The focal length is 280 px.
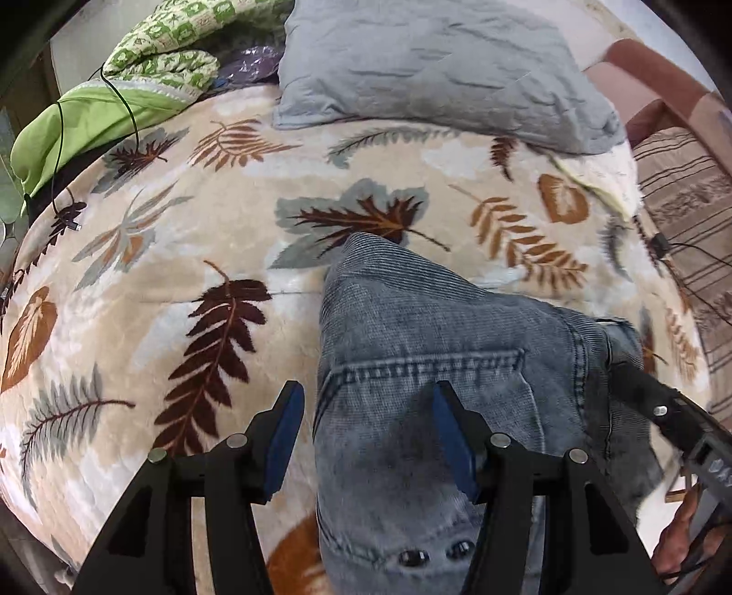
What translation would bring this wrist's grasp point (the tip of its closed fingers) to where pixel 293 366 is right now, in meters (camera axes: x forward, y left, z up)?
(0.042, 0.045, 0.002)

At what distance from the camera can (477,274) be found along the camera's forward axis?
223 mm

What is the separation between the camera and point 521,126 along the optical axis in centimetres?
33.5

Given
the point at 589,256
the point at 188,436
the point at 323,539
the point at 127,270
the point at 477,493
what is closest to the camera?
the point at 477,493

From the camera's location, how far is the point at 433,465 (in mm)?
107

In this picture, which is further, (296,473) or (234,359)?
(234,359)

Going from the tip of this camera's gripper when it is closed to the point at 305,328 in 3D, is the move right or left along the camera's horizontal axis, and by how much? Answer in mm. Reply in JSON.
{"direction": "left", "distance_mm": 40}

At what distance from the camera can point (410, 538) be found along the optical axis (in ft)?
0.32

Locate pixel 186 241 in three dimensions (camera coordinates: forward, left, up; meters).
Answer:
(0.208, 0.158, 0.065)

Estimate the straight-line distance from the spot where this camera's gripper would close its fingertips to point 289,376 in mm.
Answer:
61

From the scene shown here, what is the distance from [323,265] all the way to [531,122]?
1.421 ft

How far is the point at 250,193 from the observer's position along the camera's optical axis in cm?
24.6

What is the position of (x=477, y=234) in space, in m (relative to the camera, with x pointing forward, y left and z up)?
(0.254, -0.111, 0.079)

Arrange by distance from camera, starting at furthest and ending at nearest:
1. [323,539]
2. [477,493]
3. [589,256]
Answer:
1. [589,256]
2. [323,539]
3. [477,493]

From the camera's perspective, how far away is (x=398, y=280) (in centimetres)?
13.8

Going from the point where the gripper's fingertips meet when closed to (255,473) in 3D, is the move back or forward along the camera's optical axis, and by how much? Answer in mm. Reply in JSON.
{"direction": "back", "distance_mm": 65}

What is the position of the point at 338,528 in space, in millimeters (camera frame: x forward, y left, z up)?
(108, 13, -105)

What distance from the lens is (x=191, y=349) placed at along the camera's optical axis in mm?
166

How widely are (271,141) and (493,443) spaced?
1.267 ft

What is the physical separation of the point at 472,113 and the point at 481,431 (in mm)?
444

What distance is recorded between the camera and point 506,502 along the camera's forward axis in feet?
0.16

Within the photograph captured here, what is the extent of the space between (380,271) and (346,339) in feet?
0.13

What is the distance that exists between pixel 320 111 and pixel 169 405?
15.56 inches

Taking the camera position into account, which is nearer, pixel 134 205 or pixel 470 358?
pixel 470 358

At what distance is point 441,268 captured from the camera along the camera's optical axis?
0.480 feet

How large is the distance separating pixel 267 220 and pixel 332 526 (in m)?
0.23

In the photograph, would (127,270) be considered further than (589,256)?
No
